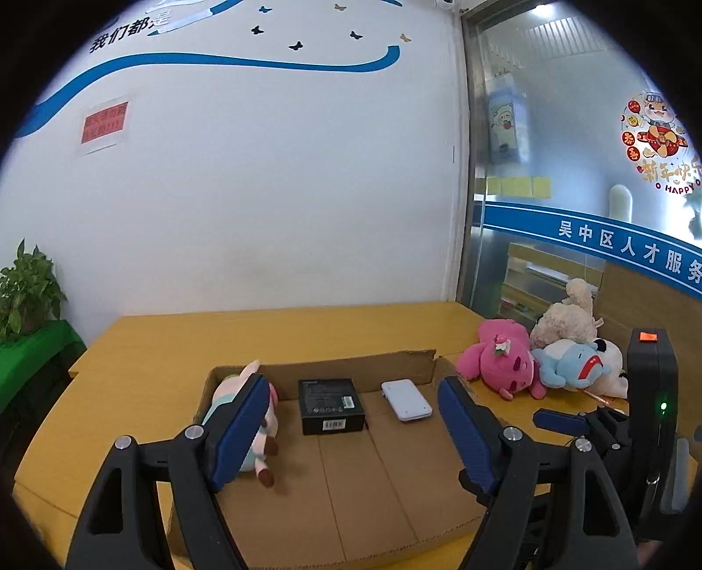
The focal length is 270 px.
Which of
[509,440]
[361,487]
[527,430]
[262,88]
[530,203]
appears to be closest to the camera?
[509,440]

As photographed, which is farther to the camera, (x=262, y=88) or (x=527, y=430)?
(x=262, y=88)

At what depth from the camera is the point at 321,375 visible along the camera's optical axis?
477 mm

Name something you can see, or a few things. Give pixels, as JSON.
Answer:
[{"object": "red notice", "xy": [105, 123]}]

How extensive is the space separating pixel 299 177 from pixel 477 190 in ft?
2.309

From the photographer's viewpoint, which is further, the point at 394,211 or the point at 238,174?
the point at 394,211

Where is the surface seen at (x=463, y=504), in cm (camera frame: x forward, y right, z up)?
(26.5, 14.9, -26.8)

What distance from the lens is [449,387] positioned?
0.339 feet

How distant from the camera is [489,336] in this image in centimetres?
62.8

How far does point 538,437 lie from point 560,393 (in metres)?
0.196

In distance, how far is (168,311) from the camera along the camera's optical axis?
0.803m

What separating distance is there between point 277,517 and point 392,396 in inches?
11.36

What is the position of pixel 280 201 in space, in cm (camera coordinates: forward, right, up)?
(80.0, -23.1, 32.8)

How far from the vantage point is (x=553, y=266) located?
0.689m

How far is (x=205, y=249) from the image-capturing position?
77.9cm

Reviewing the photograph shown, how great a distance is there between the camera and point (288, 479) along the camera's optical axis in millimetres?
306

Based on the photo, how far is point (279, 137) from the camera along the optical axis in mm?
724

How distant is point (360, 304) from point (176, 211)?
29.19 inches
